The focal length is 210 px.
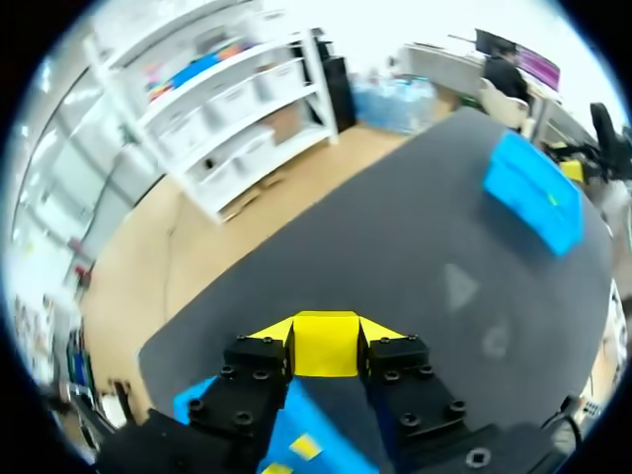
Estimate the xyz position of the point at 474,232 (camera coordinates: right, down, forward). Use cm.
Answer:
(23.6, -1.4, 26.9)

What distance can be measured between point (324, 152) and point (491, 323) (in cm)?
158.4

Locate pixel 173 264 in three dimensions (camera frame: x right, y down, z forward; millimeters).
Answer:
(-1166, 173, 1276)

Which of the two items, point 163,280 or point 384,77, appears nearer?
point 163,280

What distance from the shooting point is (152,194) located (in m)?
1.916

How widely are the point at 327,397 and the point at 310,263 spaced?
187 mm

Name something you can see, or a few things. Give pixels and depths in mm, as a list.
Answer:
- yellow cube [325, 354]: 108 mm

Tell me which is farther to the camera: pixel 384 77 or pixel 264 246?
pixel 384 77

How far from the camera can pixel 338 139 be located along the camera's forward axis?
1.594 m

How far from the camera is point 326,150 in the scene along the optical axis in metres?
1.544

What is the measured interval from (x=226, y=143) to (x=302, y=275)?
1368 mm

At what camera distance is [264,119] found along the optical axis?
1227mm

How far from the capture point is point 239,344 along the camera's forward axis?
0.085 meters

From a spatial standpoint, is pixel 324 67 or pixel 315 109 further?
pixel 315 109

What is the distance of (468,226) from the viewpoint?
0.276 meters

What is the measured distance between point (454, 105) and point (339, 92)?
1.356 metres

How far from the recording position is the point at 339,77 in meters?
1.222

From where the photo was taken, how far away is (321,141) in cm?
161.7
